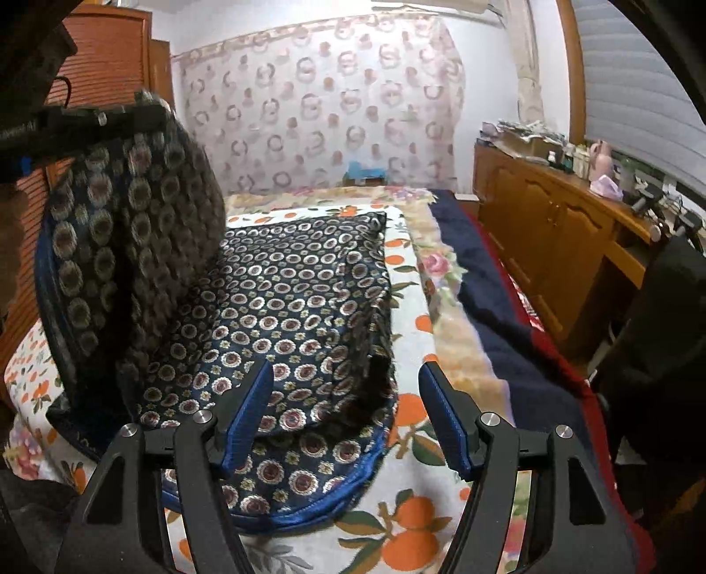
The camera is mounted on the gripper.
**Question:** what is distance of the spot at pixel [457, 412] to the camera
[1] 8 cm [2] 4 cm
**Answer:** [1] 8 cm

**Question:** Is the spot at pixel [266, 69] in front of the spot at pixel [529, 254], as seen from the camera?
[1] No [2] Yes
**Answer:** [1] No

**Question:** For the spot at pixel [550, 393] and the spot at pixel [313, 461], which is farther from the camera?
[1] the spot at pixel [550, 393] [2] the spot at pixel [313, 461]
**Answer:** [1] the spot at pixel [550, 393]

